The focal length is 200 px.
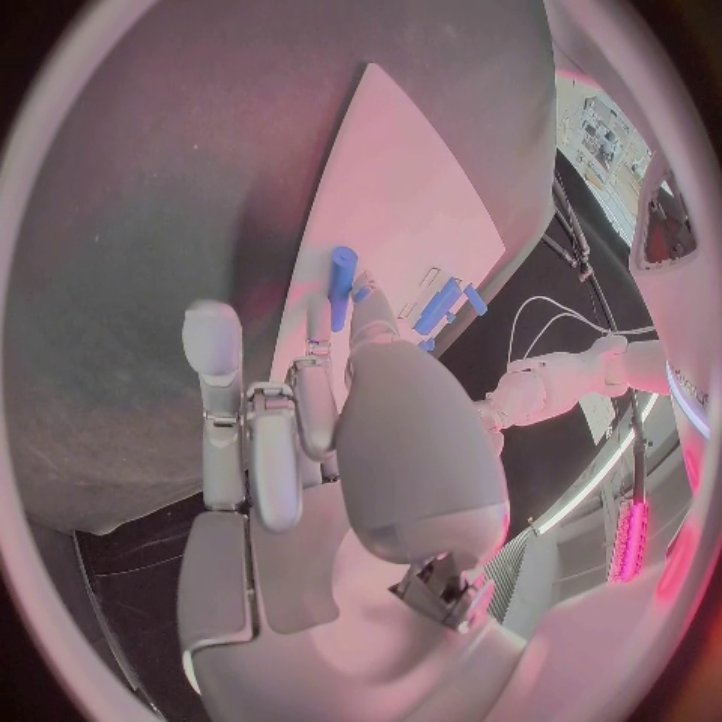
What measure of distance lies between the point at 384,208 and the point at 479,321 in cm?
80.4

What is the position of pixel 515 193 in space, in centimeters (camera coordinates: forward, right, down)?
(17.0, 19.9, -16.5)

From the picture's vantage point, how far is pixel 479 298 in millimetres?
267

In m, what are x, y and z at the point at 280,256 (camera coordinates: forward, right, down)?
(0.094, -0.037, -0.042)

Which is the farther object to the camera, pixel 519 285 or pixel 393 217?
pixel 519 285

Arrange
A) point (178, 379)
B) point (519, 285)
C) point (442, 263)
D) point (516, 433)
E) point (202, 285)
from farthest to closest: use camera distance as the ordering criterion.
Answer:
point (516, 433) → point (519, 285) → point (442, 263) → point (178, 379) → point (202, 285)

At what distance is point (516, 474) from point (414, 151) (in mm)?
1275

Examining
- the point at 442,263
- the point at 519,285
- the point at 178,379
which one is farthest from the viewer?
the point at 519,285

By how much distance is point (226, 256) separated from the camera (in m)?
0.07

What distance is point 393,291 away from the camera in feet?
0.56

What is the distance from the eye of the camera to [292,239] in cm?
9.1

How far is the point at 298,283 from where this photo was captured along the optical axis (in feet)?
0.36

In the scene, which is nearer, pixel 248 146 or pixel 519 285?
pixel 248 146

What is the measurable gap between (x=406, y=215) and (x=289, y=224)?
0.07 m

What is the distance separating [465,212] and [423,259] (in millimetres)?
54

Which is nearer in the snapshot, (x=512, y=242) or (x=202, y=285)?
(x=202, y=285)

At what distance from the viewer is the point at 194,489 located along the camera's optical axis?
0.27 metres

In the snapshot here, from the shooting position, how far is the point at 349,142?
66 millimetres

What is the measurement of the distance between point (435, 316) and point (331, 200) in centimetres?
16.0

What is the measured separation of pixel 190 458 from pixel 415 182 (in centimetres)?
30.0

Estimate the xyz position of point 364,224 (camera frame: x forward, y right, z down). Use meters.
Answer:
(0.104, 0.006, -0.061)

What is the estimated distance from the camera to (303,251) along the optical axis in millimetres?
96

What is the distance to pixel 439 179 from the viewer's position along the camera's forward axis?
105 millimetres
